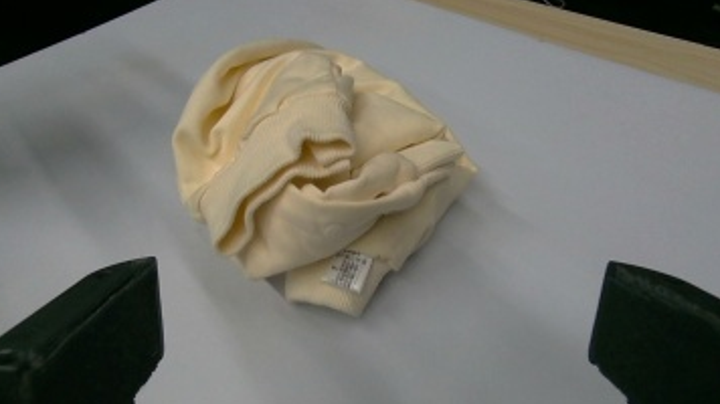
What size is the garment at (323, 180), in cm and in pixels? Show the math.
True span ≈ 14.7 cm
Edge pixels: (203, 78), (410, 253)
Span in pixels = √((410 − 203)² + (253 − 78)²) = 271 px
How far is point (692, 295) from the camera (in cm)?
7.1
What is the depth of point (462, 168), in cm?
23.7
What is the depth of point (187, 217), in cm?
28.2
